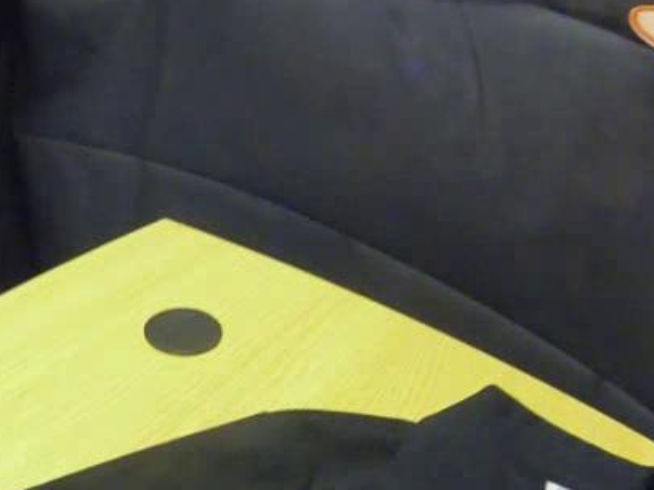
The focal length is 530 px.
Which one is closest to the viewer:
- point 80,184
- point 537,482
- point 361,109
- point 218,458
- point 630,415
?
point 218,458

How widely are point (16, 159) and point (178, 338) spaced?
61.3 cm

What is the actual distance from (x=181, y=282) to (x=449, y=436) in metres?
0.25

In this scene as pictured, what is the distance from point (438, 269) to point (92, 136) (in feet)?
1.77

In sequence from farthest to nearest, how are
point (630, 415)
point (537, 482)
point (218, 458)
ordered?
point (630, 415) → point (537, 482) → point (218, 458)

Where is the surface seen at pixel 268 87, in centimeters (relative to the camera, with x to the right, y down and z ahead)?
(-5.7, -21.9, 61.5)

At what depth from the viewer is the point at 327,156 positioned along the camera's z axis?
606 mm

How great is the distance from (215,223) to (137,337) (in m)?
0.38

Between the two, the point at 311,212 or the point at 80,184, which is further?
the point at 80,184

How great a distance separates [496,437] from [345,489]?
0.11m

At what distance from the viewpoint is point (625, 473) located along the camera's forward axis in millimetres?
292

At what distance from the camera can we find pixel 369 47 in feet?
1.80

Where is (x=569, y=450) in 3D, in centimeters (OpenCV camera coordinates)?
(16.9, 13.4, 30.2)

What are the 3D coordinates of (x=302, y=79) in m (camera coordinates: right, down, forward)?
(-0.017, -0.222, 0.594)

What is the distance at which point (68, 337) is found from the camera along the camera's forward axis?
1.066ft

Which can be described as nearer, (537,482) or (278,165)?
(537,482)

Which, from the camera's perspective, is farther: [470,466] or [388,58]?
[388,58]

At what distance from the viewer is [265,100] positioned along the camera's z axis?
24.49 inches

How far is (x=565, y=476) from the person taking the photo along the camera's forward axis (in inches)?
11.02

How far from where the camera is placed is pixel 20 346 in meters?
0.30

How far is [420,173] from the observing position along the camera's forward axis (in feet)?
1.83

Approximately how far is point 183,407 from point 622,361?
1.425 feet

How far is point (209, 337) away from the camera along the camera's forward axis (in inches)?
13.92
